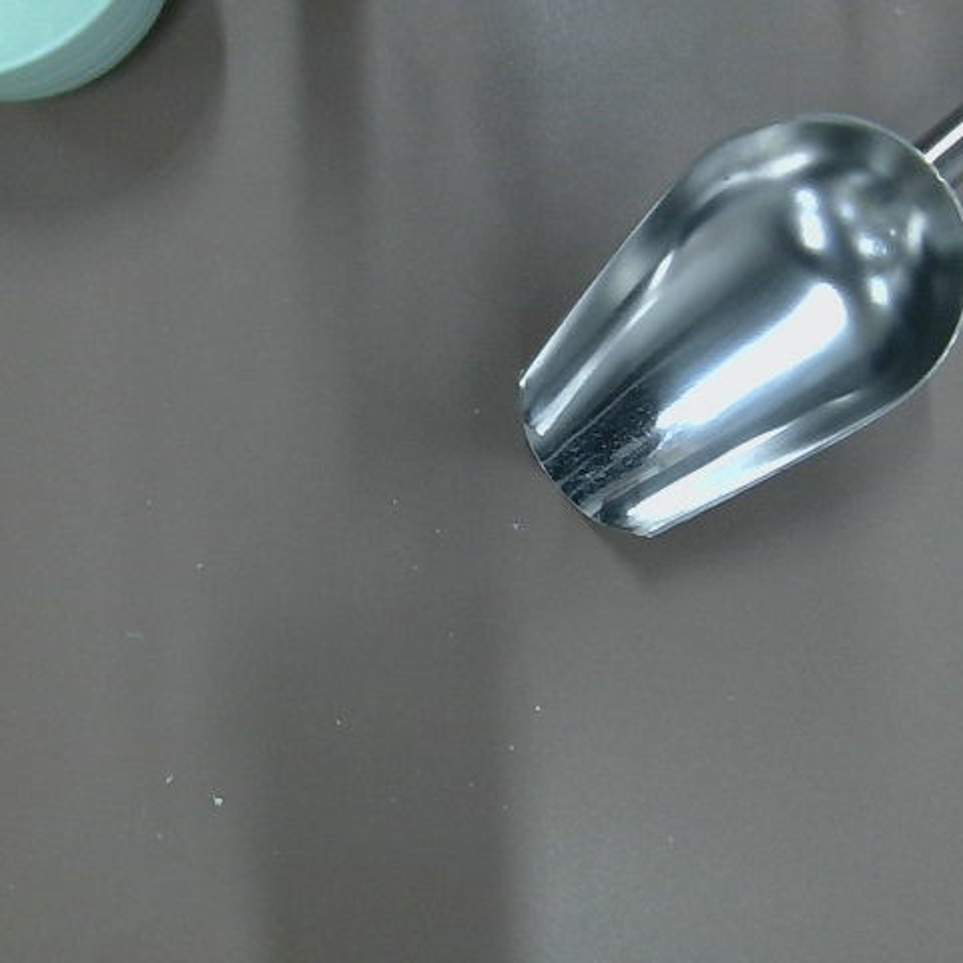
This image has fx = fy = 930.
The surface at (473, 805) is 0.000 m above the table.
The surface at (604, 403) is 0.017 m above the table.
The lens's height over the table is 0.328 m.
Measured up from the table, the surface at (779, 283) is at 0.025 m.
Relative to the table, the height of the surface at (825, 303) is 0.025 m.
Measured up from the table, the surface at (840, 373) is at 0.024 m.
